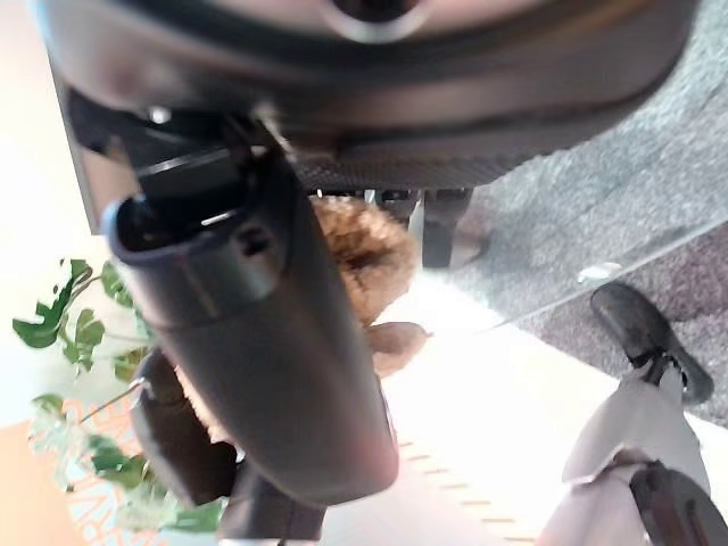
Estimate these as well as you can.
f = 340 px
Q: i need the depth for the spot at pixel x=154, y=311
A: About 6.3 centimeters
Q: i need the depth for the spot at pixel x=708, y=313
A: About 46.9 centimeters
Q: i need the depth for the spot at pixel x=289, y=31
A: About 4.4 centimeters
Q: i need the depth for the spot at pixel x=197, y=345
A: About 6.7 centimeters
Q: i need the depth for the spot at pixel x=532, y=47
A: About 4.6 centimeters
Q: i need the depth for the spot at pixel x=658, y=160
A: About 46.4 centimeters
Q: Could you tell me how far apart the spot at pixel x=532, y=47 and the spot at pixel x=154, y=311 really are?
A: About 7.4 centimeters
